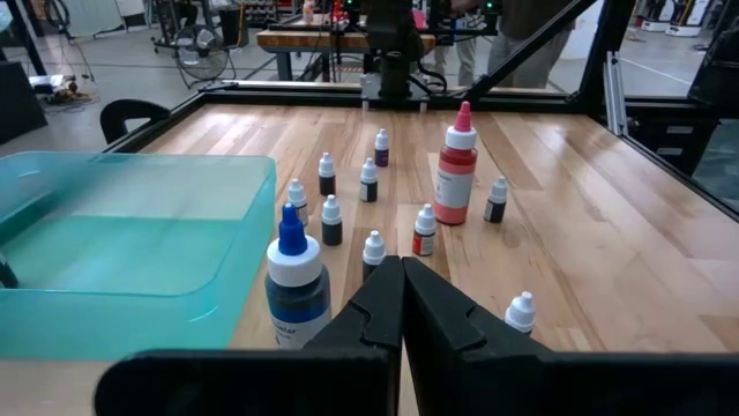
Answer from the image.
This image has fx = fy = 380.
> How far past the fingertips, in the pointing direction, is the blue-capped bottle near [298, 289]?
[1] 6.5 cm [2] 3.4 cm
1
> In the tool frame, what's the up-or-down component of the offset to the blue-capped bottle near [298, 289] from the tool axis?
[1] 4.4 cm down [2] 4.4 cm up
1
> how much left or right till im lined up with the red-topped bottle near [457, 157]
[1] 6.8 cm right [2] 6.8 cm left
1
> am i left of the blue-capped bottle near [298, 289]
[1] No [2] Yes
1
> From the end effector's own viewpoint, up or down to point at the white cap near [522, 310]?
[1] up [2] down
2
> Does reaching the white cap near [522, 310] mean moving the hand left or right?
[1] right [2] left
1
> please estimate depth for the white cap near [522, 310]
[1] 233.9 cm [2] 50.4 cm [3] 23.4 cm [4] 108.6 cm
3
